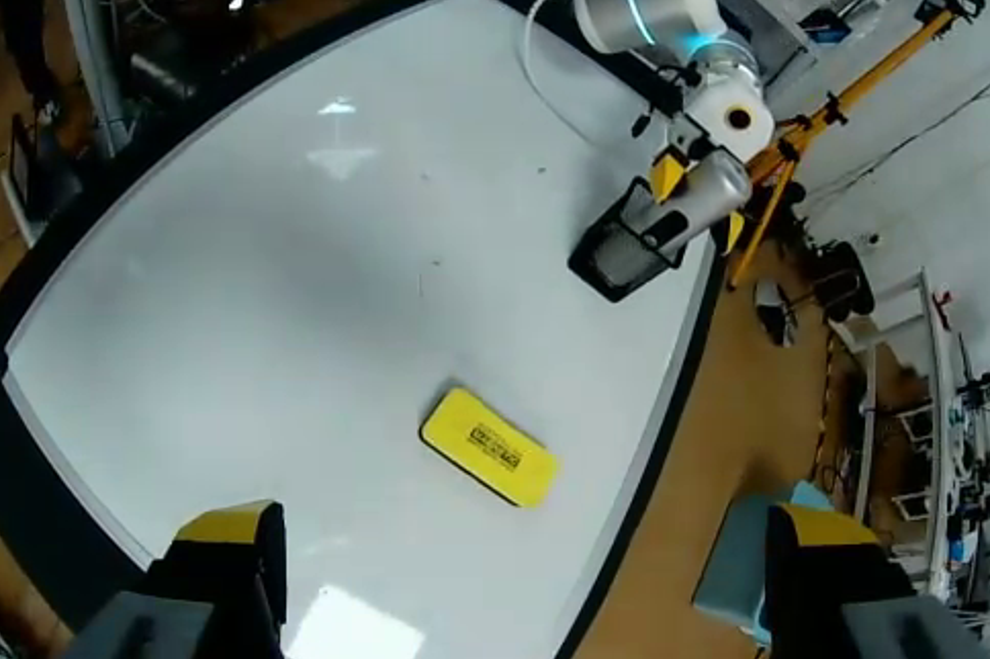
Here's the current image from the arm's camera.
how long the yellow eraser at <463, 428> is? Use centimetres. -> Around 10.8 cm long.
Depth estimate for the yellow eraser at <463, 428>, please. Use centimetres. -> Looks like 32.4 cm.
